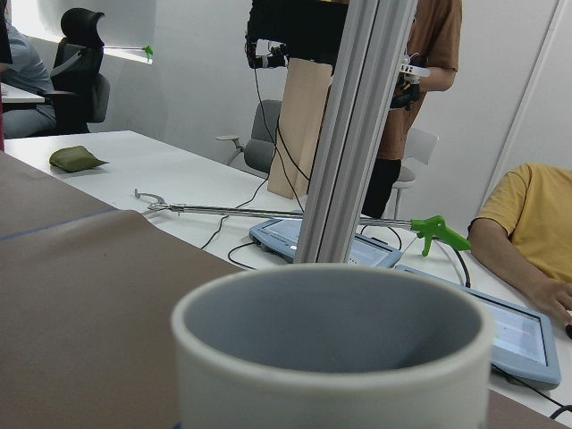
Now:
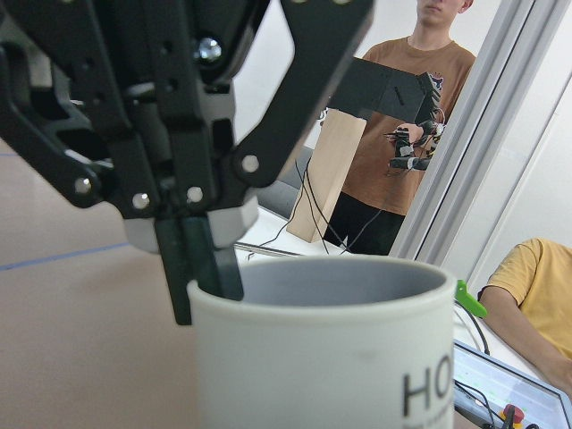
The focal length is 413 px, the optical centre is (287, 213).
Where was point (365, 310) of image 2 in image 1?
moved
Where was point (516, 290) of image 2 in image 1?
[505, 219]
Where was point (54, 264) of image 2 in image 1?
out of view
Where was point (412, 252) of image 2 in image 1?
[328, 189]
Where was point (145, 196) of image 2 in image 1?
out of view
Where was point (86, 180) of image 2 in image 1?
out of view
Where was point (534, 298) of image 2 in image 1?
[525, 225]
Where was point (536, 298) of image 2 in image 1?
[528, 224]
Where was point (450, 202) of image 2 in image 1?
[355, 131]
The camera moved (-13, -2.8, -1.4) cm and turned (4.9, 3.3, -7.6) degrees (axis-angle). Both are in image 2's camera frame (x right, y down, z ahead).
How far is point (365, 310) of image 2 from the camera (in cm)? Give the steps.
In image 1: it moved, so can't triangulate
Depth by eye ~ 9.0 cm
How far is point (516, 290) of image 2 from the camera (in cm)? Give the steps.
In image 1: (505, 219)
Lens distortion: small
With the camera's turn undone = (505, 219) rotated by (-4.9, -3.3, 7.6) degrees = (472, 280)
Disparity in x = 472 - 516 = -44 px
Pixels from centre = 472 - 287 = 185 px
Depth = (focal length * move right - pixels from centre * move ahead) / disparity = (413 * (-13) - 185 * (-1.4)) / (-44) = (-5369 - (-259)) / (-44) = -5110 / (-44) = 116.1 cm
